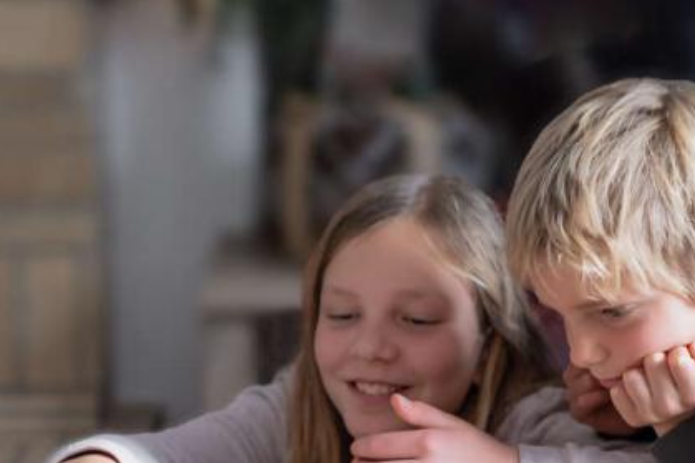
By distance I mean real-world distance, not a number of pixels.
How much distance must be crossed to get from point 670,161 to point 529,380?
15.5 inches

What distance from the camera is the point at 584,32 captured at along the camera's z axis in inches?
150

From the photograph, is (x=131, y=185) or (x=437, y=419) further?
(x=131, y=185)

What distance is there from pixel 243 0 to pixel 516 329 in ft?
6.45

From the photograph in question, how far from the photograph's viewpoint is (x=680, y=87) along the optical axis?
169cm

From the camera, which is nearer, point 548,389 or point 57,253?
point 548,389

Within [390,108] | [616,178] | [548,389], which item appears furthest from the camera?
[390,108]

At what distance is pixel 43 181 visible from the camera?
12.2 feet

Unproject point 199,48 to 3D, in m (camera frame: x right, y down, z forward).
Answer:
(-0.33, -0.41, 3.89)

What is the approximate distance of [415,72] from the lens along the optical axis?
3816mm

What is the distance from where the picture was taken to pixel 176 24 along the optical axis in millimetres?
3871

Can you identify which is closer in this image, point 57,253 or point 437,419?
point 437,419

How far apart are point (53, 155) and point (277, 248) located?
54 cm

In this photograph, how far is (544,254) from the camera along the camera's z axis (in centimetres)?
161

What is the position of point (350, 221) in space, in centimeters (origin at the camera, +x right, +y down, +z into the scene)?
(0, -1, 192)

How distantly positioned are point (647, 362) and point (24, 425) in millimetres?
2353

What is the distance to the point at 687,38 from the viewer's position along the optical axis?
3798 mm

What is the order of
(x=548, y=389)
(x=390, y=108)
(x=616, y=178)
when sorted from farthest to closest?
1. (x=390, y=108)
2. (x=548, y=389)
3. (x=616, y=178)

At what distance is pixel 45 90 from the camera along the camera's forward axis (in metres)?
3.68

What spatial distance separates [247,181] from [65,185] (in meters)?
0.46

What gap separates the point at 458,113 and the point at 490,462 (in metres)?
2.22

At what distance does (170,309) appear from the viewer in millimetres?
4007

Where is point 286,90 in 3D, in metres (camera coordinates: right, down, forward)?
(-0.14, -0.32, 3.88)
